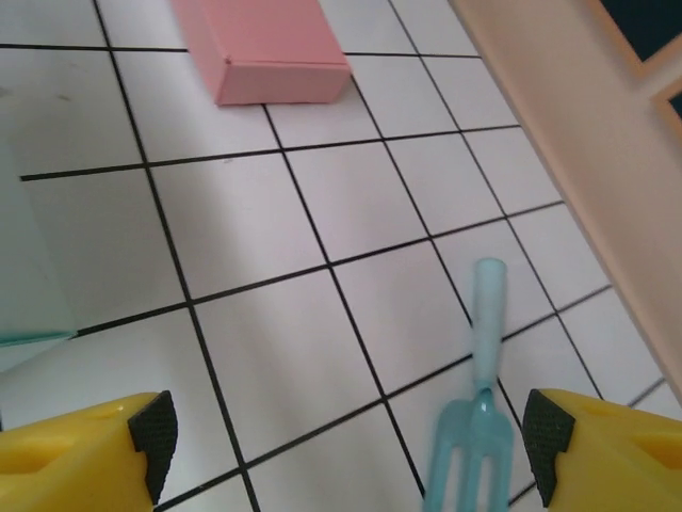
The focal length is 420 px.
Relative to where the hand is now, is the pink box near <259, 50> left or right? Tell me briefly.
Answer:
Hmm, left.
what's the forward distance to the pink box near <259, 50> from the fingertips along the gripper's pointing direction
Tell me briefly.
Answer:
26.7 cm forward.
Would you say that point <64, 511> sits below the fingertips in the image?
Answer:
Yes.
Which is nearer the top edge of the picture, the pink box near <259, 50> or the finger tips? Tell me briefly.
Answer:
The pink box near <259, 50> is nearer the top of the picture than the finger tips.
